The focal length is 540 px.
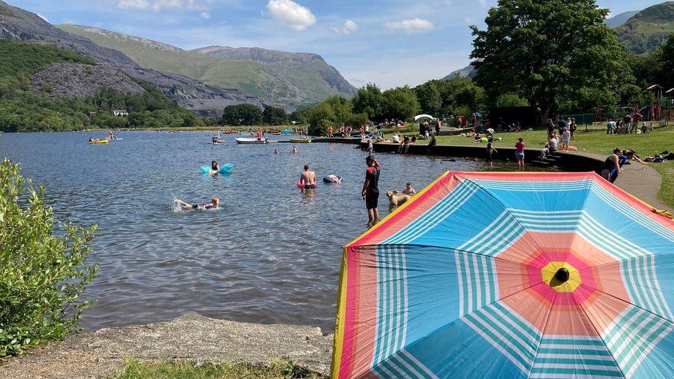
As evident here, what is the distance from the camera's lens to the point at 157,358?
661 cm

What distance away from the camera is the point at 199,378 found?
18.7ft

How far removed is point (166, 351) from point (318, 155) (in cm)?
4610

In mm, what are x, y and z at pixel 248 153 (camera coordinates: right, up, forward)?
(-10079, 4079, 61406)

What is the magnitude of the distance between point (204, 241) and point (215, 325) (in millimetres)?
7510

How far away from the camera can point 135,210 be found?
73.8ft

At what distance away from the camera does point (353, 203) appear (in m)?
22.2

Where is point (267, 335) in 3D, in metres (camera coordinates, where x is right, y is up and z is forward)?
(-1.05, -2.20, 8.17)

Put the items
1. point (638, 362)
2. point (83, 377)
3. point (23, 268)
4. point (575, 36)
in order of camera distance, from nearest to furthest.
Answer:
point (638, 362), point (83, 377), point (23, 268), point (575, 36)

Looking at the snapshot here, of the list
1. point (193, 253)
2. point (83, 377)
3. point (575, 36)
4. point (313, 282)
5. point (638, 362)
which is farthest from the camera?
point (575, 36)

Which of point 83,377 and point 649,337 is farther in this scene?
point 83,377

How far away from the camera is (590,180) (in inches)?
173

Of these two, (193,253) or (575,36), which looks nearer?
(193,253)

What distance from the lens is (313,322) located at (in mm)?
9383

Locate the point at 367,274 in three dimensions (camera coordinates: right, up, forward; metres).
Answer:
(0.23, -0.65, 4.11)

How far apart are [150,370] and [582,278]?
179 inches

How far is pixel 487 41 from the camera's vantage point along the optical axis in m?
56.3

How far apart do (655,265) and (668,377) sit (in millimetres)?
764

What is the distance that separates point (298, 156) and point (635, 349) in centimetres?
5062

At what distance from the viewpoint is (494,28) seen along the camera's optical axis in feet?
181

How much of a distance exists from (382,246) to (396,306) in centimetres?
47

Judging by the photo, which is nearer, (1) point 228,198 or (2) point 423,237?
(2) point 423,237

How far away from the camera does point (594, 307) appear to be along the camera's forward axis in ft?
11.0
